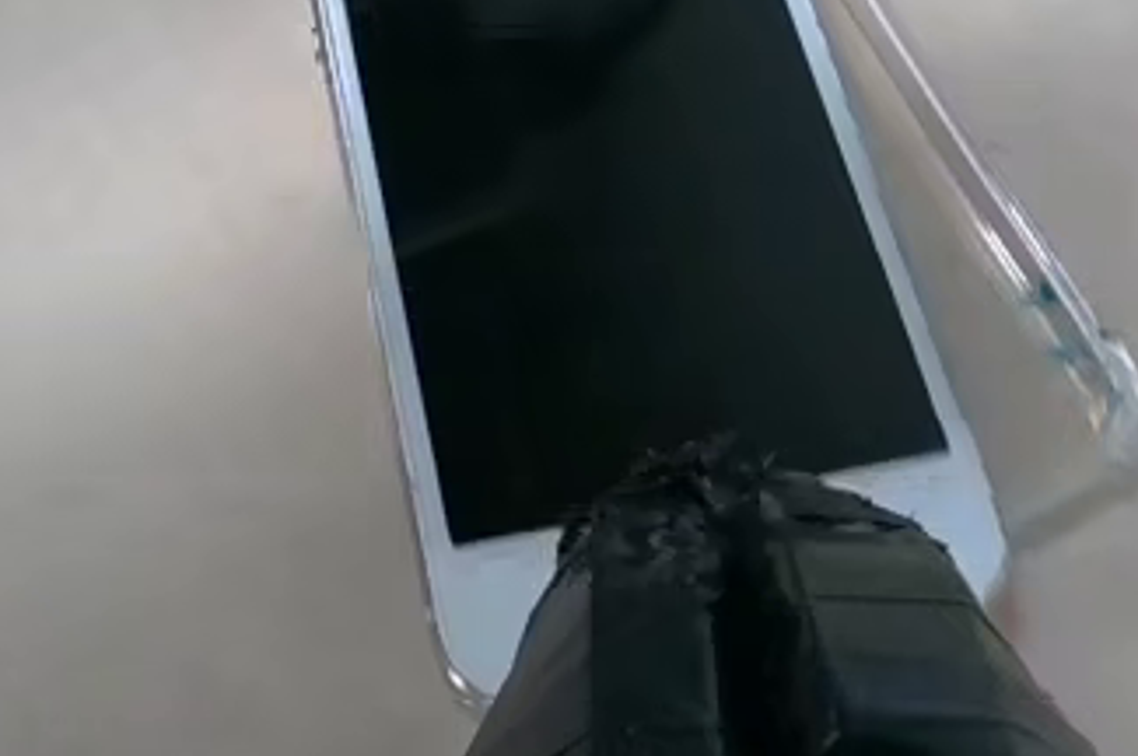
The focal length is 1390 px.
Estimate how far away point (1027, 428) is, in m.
0.149
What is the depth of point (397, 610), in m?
0.146
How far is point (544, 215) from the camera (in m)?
0.157
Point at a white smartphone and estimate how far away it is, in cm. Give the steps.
Position in the image: (611, 173)
Opposite edges: (371, 244), (859, 145)
Apparent span = √((859 − 371)² + (244 − 145)²) = 498 px
Physical span ≈ 5.8 cm
Depth = focal length × physical span / apparent span = 1390 × 5.8 / 498 = 16.2 cm
